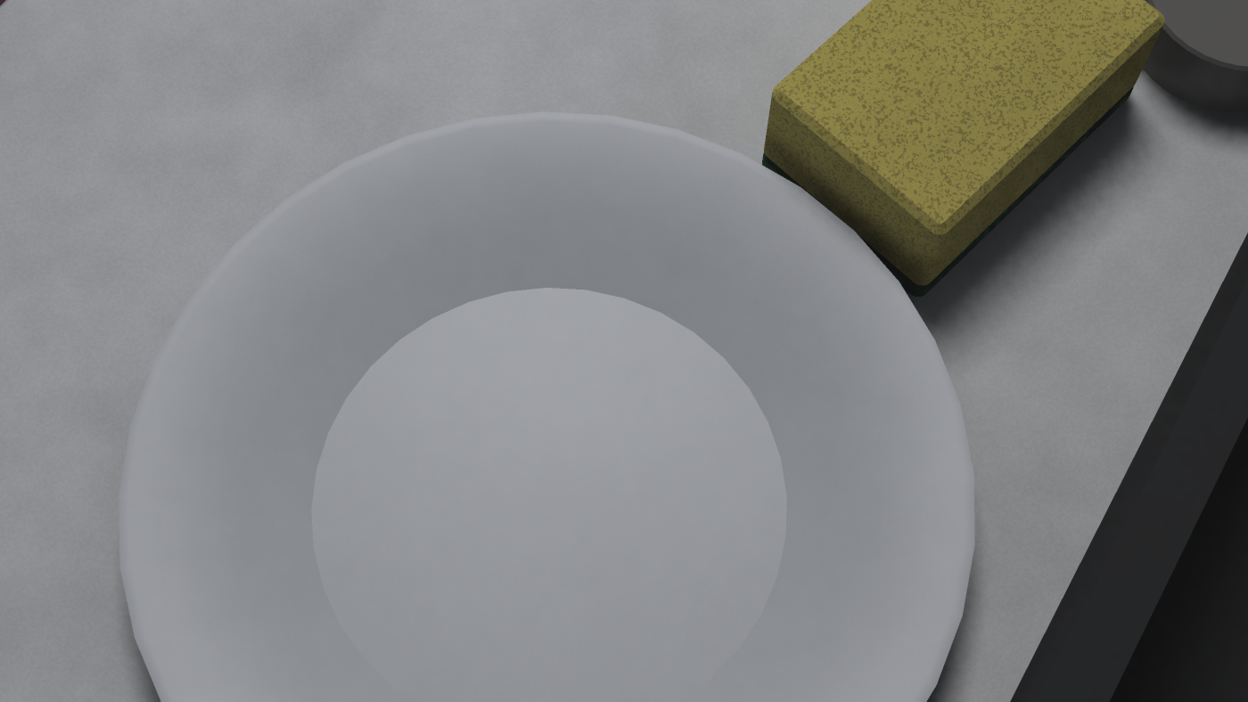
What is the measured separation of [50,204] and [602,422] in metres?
0.163

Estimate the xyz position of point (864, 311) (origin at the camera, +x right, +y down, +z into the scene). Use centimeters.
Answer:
(6.2, -1.0, 50.3)

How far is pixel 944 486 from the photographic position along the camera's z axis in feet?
1.585

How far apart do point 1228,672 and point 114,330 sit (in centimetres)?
29.7

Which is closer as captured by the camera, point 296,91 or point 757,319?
point 757,319

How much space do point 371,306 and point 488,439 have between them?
47mm

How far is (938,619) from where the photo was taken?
46.9 centimetres

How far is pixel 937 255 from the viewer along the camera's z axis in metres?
0.498

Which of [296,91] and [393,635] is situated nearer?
[393,635]

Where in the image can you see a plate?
(547, 439)

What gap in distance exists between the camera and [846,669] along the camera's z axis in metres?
0.469

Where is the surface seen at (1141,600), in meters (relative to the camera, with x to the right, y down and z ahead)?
(0.109, 0.053, 0.412)

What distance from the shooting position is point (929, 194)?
1.605ft

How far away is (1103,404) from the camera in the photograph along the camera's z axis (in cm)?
51.0

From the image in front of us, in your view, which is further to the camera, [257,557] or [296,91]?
[296,91]

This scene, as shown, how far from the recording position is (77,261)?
525 millimetres

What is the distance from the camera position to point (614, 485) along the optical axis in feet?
1.630

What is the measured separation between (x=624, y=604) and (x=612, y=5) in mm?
177
